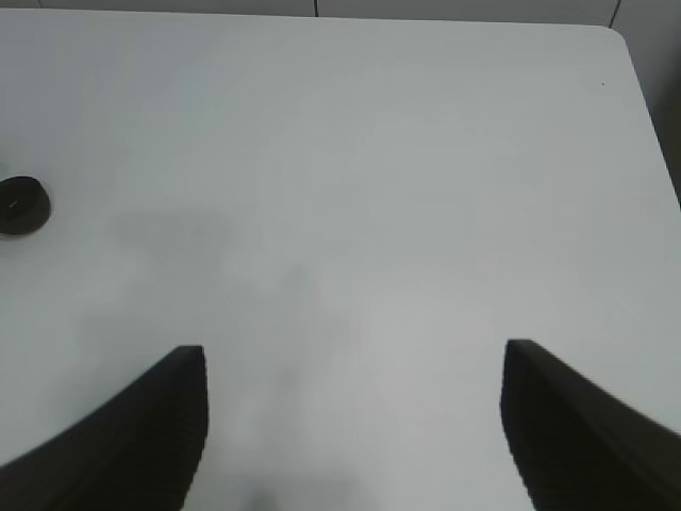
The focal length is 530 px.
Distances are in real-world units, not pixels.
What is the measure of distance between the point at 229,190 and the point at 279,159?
0.05 m

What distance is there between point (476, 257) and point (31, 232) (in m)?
0.35

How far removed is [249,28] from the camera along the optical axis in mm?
583

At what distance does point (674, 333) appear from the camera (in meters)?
0.39

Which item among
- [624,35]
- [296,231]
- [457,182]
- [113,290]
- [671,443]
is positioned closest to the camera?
[671,443]

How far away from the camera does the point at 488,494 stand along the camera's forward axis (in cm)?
32.3

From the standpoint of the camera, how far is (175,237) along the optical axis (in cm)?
42.3

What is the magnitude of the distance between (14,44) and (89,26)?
7.6 cm

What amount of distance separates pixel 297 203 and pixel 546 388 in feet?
1.19

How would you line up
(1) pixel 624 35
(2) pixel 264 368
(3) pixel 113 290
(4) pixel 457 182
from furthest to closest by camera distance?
1. (1) pixel 624 35
2. (4) pixel 457 182
3. (3) pixel 113 290
4. (2) pixel 264 368

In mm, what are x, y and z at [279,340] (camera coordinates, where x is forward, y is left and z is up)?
(376, 43, -73)

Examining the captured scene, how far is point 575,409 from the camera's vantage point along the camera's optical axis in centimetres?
8.7

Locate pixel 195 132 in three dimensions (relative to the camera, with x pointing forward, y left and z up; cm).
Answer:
(49.0, 13.3, 9.6)

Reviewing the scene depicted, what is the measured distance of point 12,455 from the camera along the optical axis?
0.33 metres

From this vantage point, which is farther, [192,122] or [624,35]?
[624,35]

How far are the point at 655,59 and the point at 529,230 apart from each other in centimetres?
36.5

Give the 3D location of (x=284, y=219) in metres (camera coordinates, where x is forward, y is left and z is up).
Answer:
(0.436, 0.046, 0.014)

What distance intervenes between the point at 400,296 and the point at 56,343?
0.798 feet

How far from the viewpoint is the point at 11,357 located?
0.36 m

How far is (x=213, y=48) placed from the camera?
1.843ft

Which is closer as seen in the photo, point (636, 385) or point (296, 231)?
point (636, 385)

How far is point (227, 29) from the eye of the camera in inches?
22.86
